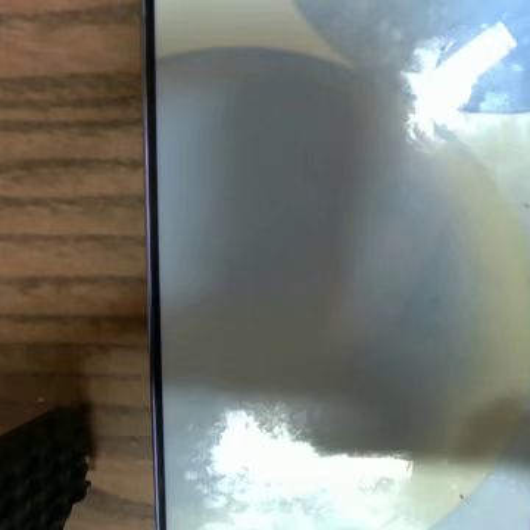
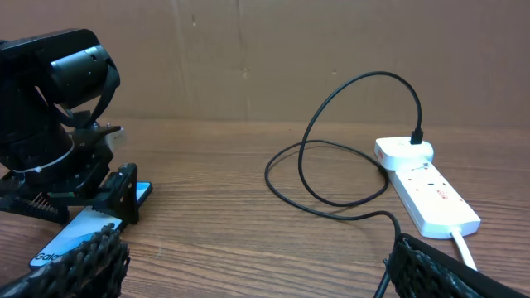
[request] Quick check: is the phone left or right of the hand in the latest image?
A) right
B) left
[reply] B) left
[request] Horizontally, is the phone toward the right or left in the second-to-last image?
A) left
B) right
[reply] B) right
